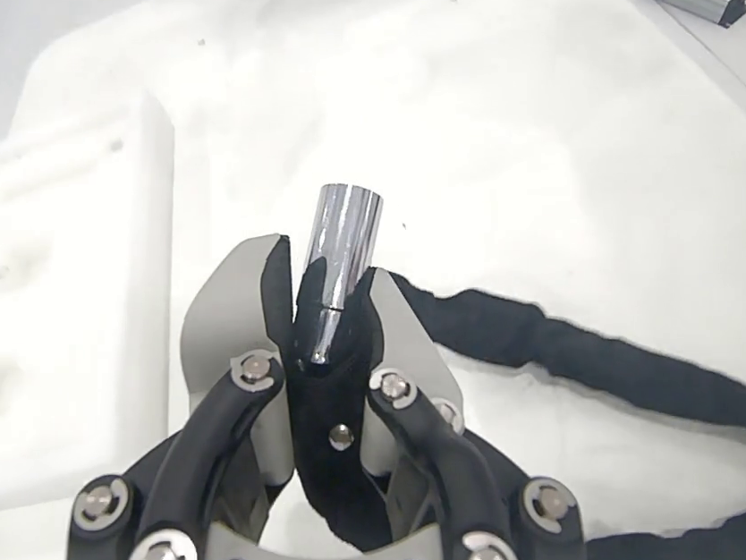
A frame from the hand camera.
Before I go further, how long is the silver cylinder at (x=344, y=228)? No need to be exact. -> Estimated 5 centimeters.
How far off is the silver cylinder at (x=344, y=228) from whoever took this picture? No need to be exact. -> Depth: 12 centimeters.
